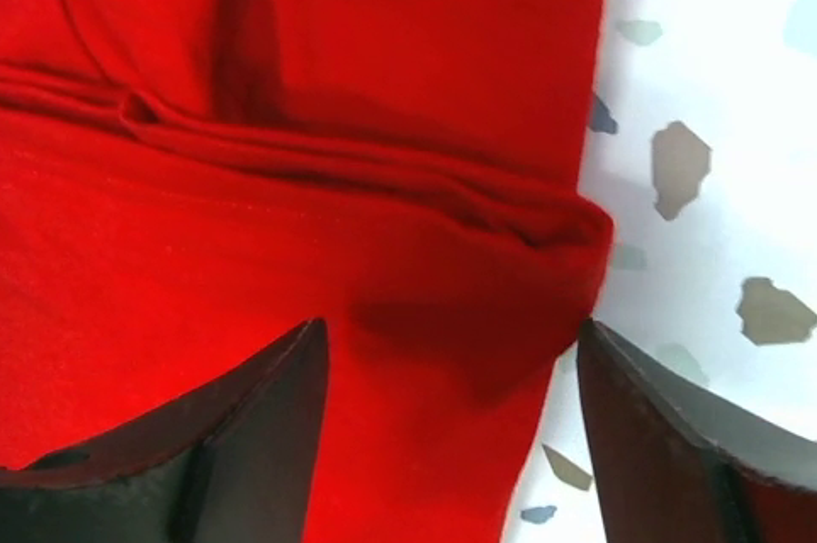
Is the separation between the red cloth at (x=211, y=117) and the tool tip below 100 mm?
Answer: Yes
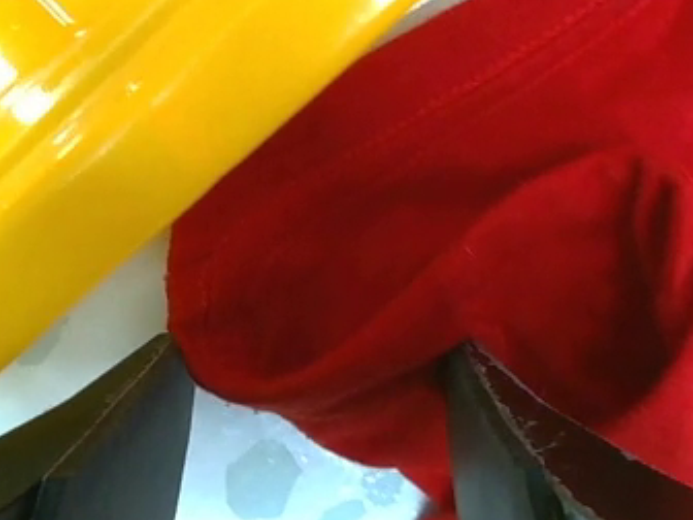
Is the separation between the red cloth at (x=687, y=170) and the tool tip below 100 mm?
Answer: Yes
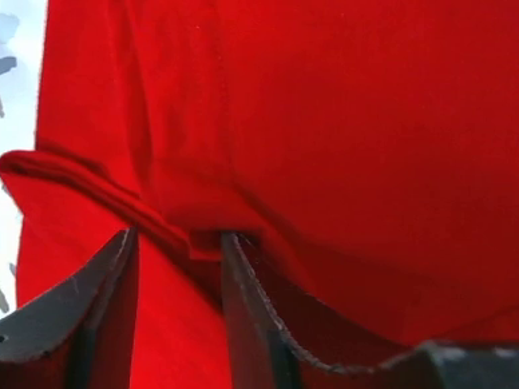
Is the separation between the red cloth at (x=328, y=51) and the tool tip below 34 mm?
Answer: No
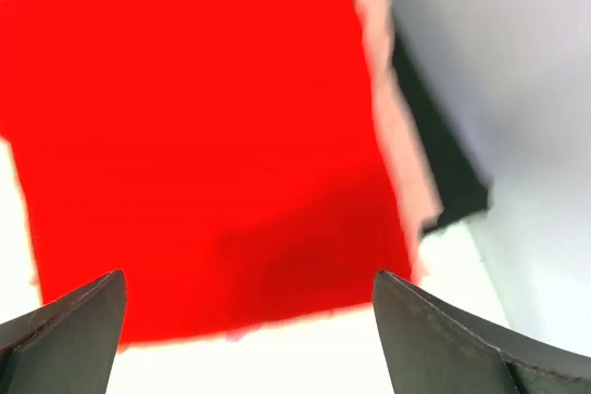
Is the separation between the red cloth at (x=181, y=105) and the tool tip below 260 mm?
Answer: Yes
